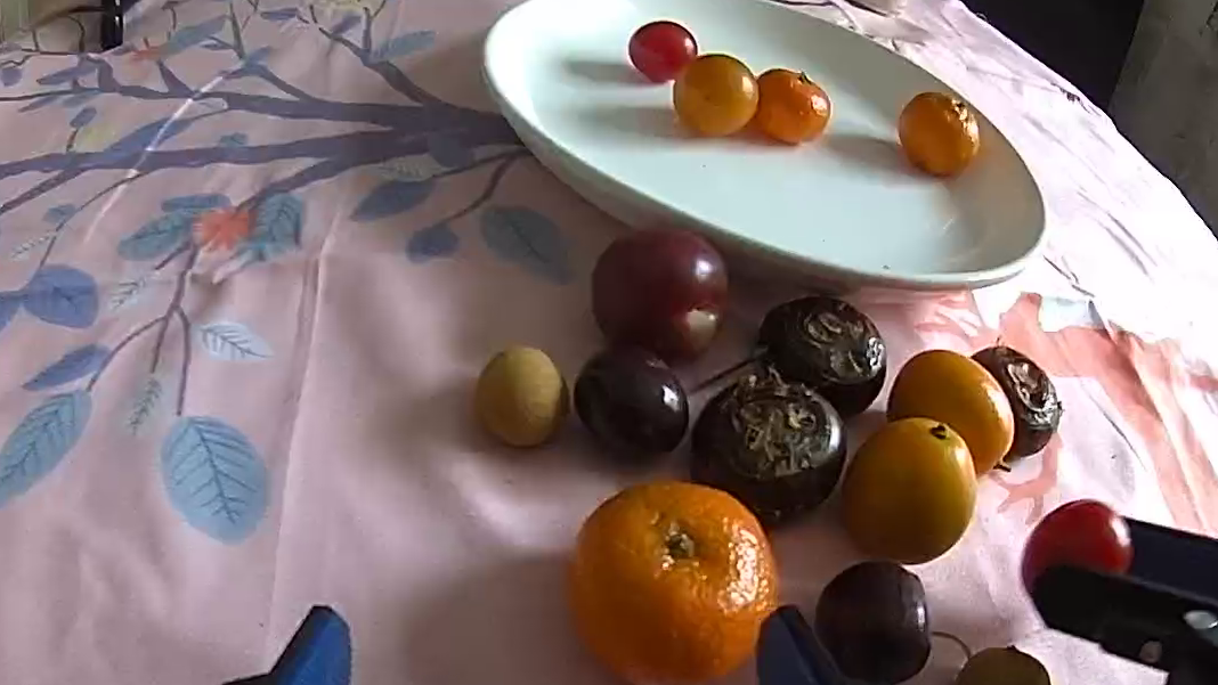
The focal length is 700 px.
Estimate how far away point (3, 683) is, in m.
0.125
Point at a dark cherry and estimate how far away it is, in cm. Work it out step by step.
Location: (630, 400)
Edges: (593, 357), (672, 448)
Size in the image = sqrt((672 - 593)**2 + (448 - 357)**2) = 121 px
Physical size ~ 3.0 cm
Distance = focal length * physical size / size in the image = 700 * 3.0 / 121 = 17.4 cm
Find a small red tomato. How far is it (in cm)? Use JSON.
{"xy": [1086, 533], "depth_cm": 13.5}
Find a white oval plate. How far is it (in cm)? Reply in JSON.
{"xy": [838, 204], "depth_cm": 25.9}
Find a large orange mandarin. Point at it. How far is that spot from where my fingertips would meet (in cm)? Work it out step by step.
Where the fingertips would meet: pixel (549, 614), depth ~ 13.1 cm
Large orange mandarin: pixel (674, 580), depth ~ 13.0 cm
Forward = object depth - fingertip depth = 13.0 - 13.1 = -0.1 cm
Right of the fingertips ~ 2.4 cm
Down from the fingertips ~ -0.6 cm
Total distance = sqrt(forward**2 + right**2 + down**2) = sqrt((-0.1)**2 + 2.4**2 + (-0.6)**2) = 2.5 cm
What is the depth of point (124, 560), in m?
0.150
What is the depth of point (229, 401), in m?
0.182
